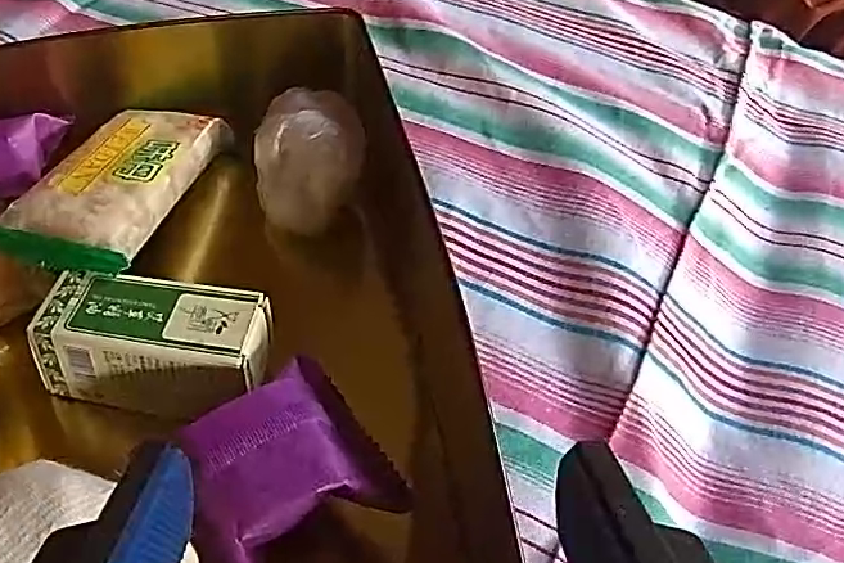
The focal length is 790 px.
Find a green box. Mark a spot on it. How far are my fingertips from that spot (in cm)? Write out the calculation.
Where the fingertips would meet: at (378, 459), depth ~ 12.9 cm
Green box: at (153, 330), depth ~ 22.4 cm
Ahead = object depth - fingertip depth = 22.4 - 12.9 = 9.5 cm
Right of the fingertips ~ -6.5 cm
Down from the fingertips ~ -1.0 cm
Total distance = sqrt(ahead**2 + right**2 + down**2) = sqrt(9.5**2 + (-6.5)**2 + (-1.0)**2) = 11.6 cm
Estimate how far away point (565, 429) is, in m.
0.238
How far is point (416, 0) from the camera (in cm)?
41.0
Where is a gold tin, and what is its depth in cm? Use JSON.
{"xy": [468, 414], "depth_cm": 20.0}
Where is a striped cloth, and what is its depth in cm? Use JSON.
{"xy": [840, 324], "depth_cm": 26.5}
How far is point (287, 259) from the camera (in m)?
0.287
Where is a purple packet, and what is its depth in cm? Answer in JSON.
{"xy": [281, 478], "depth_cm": 18.8}
